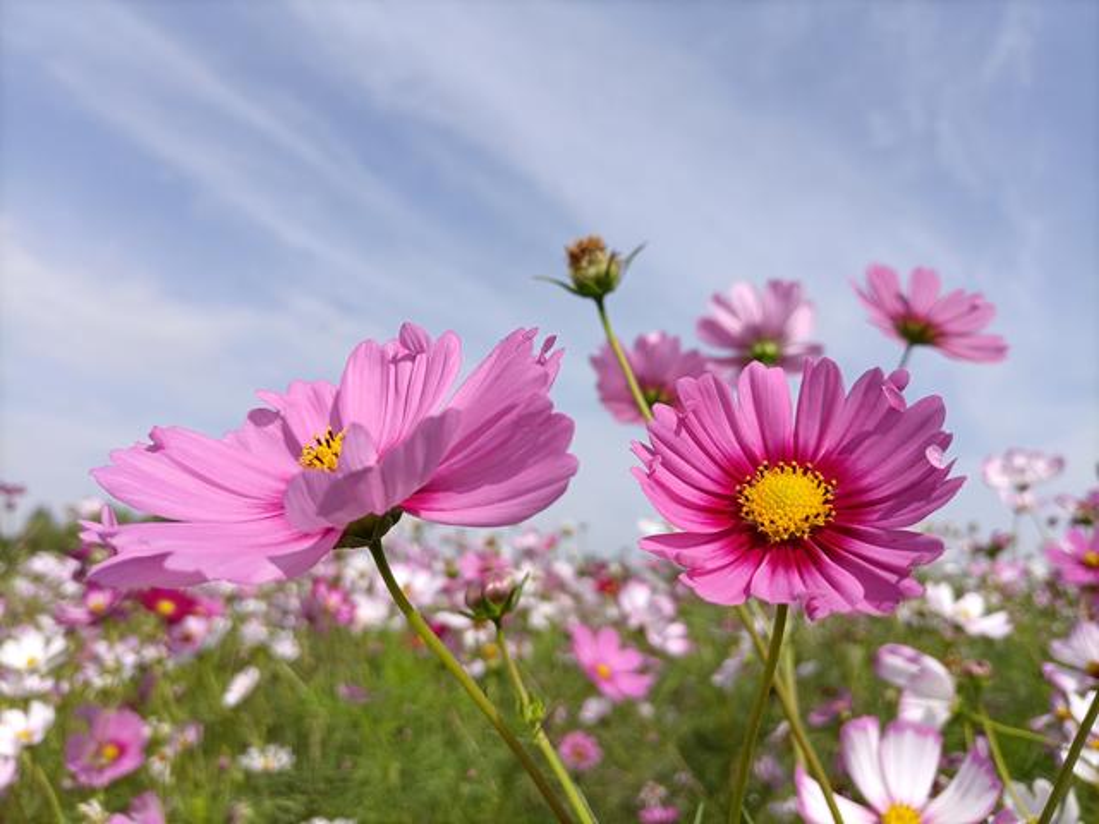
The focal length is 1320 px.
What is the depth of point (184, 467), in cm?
24.4
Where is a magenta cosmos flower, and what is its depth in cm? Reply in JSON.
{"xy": [346, 464], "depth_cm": 21.4}
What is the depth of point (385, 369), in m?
0.26
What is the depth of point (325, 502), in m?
0.21
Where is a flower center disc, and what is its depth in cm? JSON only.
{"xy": [787, 500], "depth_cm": 26.3}
